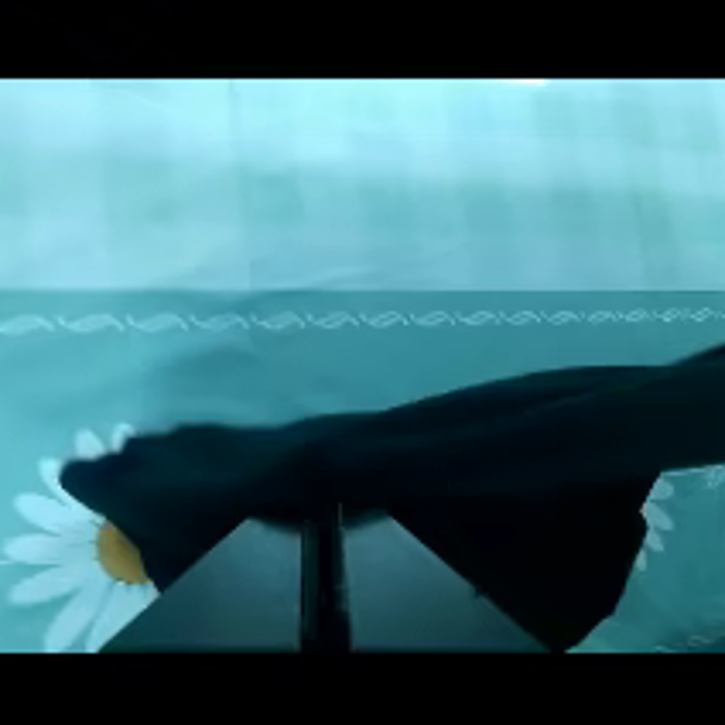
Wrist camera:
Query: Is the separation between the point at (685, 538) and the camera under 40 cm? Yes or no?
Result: No
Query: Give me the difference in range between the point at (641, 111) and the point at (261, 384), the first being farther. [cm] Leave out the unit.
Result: 20.7
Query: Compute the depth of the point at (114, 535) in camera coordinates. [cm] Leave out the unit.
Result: 38.6
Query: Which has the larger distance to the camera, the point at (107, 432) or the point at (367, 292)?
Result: point at (367, 292)
